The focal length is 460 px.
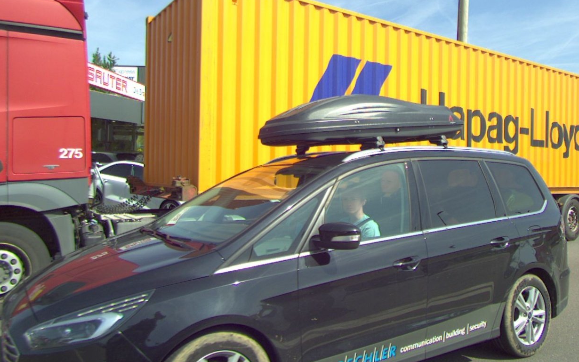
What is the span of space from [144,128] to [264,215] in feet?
7.01

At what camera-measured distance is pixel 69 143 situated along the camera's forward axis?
5186 millimetres

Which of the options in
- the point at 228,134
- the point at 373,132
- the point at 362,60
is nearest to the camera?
the point at 373,132

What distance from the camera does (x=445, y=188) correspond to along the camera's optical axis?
12.2ft

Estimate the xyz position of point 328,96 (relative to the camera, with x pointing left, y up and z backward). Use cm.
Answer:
(-61, 124, -710)

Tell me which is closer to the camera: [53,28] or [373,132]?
[373,132]

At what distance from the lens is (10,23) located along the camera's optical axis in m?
4.92

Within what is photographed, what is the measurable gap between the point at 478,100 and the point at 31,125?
25.9 feet

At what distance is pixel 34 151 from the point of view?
16.4 ft

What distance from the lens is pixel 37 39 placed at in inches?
198

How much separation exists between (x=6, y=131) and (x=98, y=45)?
1.32 meters

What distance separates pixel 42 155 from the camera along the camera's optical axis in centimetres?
505

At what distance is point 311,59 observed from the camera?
687 centimetres

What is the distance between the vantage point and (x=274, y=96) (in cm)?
660

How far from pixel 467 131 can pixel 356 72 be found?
132 inches

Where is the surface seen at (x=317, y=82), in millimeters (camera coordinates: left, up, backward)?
(-423, 1429, -6969)

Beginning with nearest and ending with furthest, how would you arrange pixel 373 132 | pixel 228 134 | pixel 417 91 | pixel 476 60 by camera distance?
pixel 373 132
pixel 228 134
pixel 417 91
pixel 476 60

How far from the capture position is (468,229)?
374 cm

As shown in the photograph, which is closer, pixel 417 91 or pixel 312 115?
pixel 312 115

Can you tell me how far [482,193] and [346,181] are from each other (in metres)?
1.32

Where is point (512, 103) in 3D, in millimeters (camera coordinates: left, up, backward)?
(-4858, 1618, -9958)

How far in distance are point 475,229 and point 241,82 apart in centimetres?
384

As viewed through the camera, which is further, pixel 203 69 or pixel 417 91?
pixel 417 91
